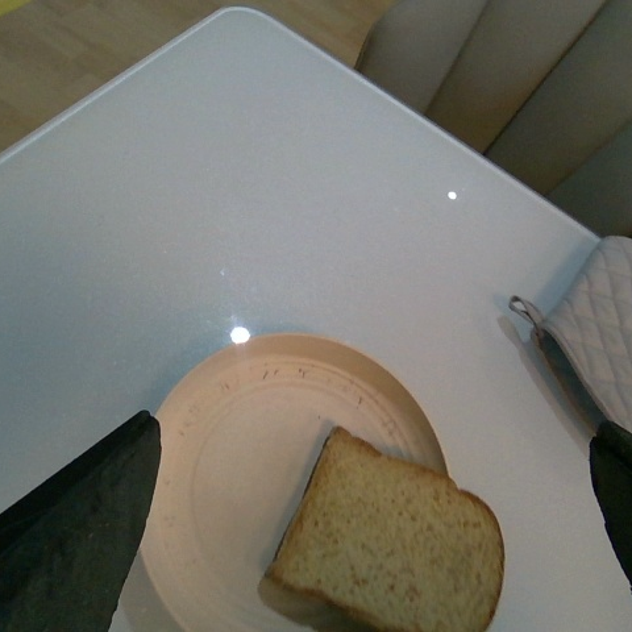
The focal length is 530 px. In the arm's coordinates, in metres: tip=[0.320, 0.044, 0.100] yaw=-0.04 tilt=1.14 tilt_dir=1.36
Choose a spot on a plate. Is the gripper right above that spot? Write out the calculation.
Plate: pixel (240, 433)
Going straight down, the gripper lands at: (174, 586)
Gap right in the picture ~ 0.031 m
Gap up in the picture ~ 0.101 m
Picture right, in the arm's axes = (cos(yaw), sin(yaw)) = (cos(-0.04), sin(-0.04)) = (0.999, -0.040)
Picture up, in the arm's axes = (-sin(yaw), cos(yaw)) = (0.040, 0.999)
Move = gap right * picture right + gap up * picture up = 0.031 * (0.999, -0.040) + 0.101 * (0.040, 0.999) = (0.035, 0.100) m
Goal = tip + move = (0.320, 0.044) + (0.035, 0.100) = (0.355, 0.144) m
Length of the move = sqrt(0.035**2 + 0.100**2) = 0.106 m
Lined up (within 0.02 m)? 0.106 >= 0.02, so no
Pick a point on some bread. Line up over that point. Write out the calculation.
Bread: pixel (390, 541)
Going straight down, the gripper lands at: (174, 586)
Gap right in the picture ~ 0.127 m
Gap up in the picture ~ 0.031 m
Picture right, in the arm's axes = (cos(yaw), sin(yaw)) = (cos(-0.04), sin(-0.04)) = (0.999, -0.040)
Picture up, in the arm's axes = (-sin(yaw), cos(yaw)) = (0.040, 0.999)
Move = gap right * picture right + gap up * picture up = 0.127 * (0.999, -0.040) + 0.031 * (0.040, 0.999) = (0.128, 0.026) m
Goal = tip + move = (0.320, 0.044) + (0.128, 0.026) = (0.448, 0.070) m
Length of the move = sqrt(0.128**2 + 0.026**2) = 0.131 m
Lined up before moving (within 0.02 m)? 0.131 >= 0.02, so no
